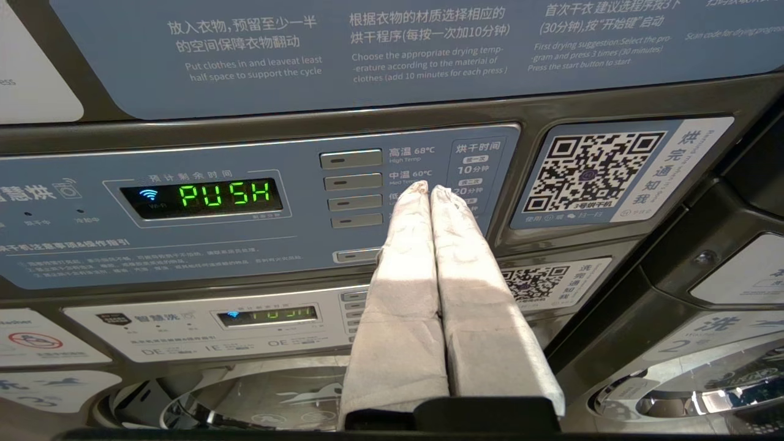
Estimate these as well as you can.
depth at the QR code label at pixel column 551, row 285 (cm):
34.2
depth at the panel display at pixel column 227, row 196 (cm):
19.4
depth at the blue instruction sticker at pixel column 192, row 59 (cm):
13.9
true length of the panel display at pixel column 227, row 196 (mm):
69
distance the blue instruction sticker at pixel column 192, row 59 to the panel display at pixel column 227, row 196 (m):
0.071
